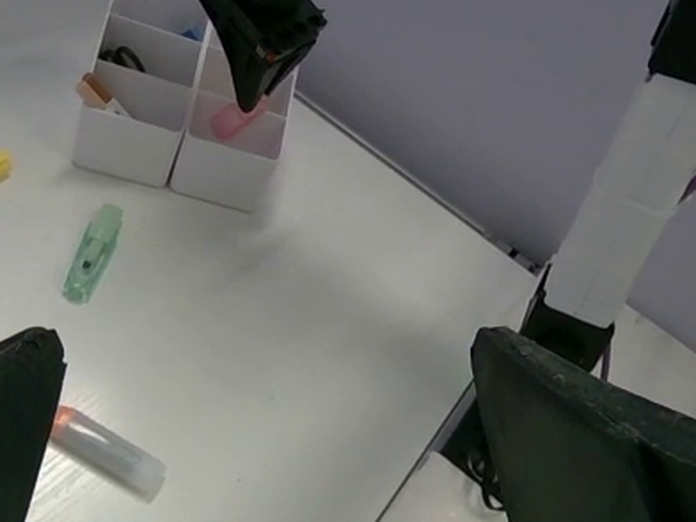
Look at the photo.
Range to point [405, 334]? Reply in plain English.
The distance between the lens and point [405, 334] is 0.667 metres.
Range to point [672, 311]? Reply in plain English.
The distance between the lens and point [672, 311] is 0.859 metres.
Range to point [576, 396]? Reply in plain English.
The distance between the lens and point [576, 396] is 0.103 metres.
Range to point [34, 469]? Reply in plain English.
The distance between the lens and point [34, 469] is 0.131 metres.
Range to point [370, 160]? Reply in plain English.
The distance between the lens and point [370, 160] is 0.860 metres.
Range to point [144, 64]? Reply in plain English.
The distance between the lens and point [144, 64] is 0.666 metres.
